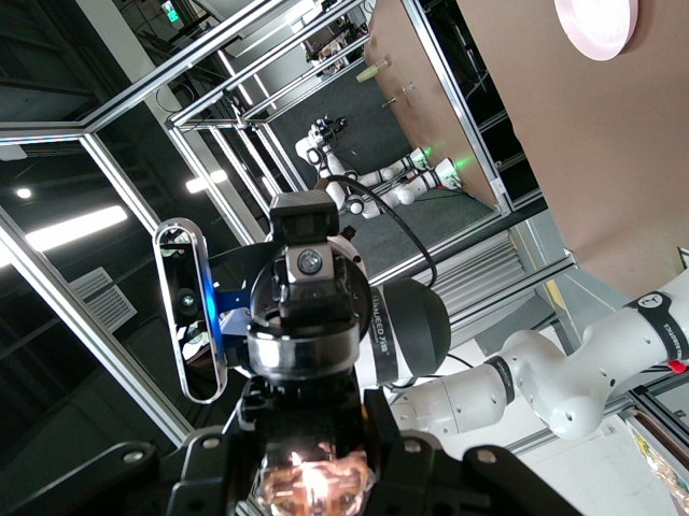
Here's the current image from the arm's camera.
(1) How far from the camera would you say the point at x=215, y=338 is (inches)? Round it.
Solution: 9
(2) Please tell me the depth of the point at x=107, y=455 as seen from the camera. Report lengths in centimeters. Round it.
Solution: 11
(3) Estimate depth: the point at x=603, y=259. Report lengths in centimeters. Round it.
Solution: 107
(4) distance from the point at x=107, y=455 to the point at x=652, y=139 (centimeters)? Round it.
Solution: 84
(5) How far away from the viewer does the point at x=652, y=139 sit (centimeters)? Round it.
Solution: 68
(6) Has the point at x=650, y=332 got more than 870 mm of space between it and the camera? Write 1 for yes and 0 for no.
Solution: 0
